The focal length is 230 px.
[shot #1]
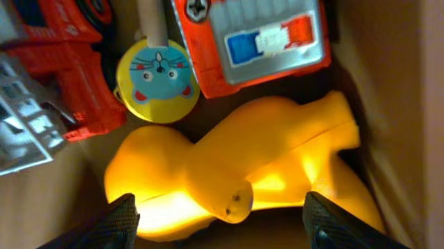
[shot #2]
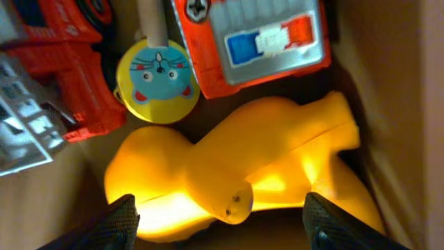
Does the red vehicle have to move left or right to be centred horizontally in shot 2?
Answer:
Right.
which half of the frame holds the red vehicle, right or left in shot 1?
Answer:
Left.
